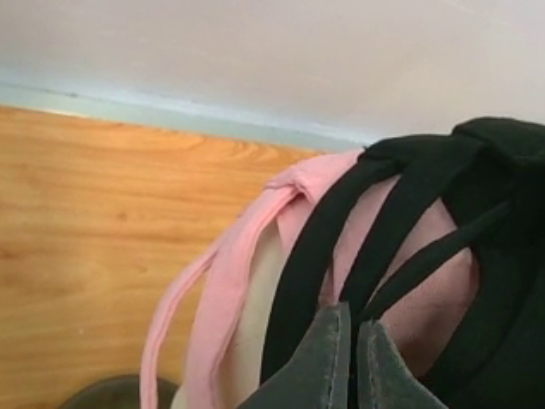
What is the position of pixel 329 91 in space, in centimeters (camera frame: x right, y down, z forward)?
(6.3, -12.2, 73.6)

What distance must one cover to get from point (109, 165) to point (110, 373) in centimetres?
19.3

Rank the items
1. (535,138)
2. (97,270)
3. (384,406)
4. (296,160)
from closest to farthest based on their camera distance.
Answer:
(384,406), (535,138), (97,270), (296,160)

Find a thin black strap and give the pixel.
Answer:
[380, 215]

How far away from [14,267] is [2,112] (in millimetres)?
141

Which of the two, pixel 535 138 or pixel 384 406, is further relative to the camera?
pixel 535 138

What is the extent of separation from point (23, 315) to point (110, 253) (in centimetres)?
9.2

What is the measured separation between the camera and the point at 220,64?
2.176 ft

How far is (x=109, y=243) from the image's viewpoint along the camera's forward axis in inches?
24.09

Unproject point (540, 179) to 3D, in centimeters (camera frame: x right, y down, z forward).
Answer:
(6.6, -0.6, 16.0)

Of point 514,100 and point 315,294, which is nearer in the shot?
point 315,294

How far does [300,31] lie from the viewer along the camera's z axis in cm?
63.3

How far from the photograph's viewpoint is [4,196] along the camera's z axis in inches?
22.98

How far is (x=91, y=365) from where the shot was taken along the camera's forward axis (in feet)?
1.836

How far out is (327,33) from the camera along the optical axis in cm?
64.1

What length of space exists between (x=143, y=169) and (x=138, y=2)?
16.0 centimetres

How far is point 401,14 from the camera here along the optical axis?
2.069 ft

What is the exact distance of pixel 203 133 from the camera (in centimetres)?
72.0
